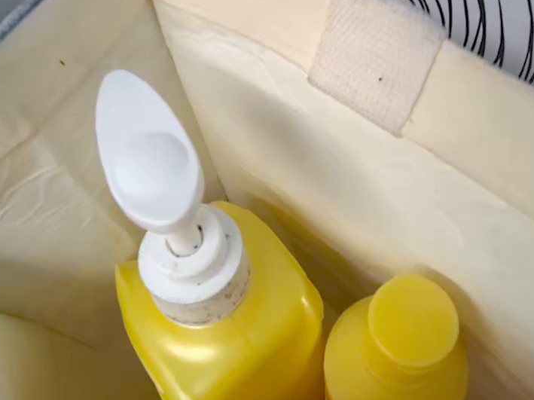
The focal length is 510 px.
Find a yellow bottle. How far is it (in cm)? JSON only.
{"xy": [220, 302], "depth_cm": 16.6}
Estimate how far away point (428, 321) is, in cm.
15.4
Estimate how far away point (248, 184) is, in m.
0.238
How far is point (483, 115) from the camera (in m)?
0.155
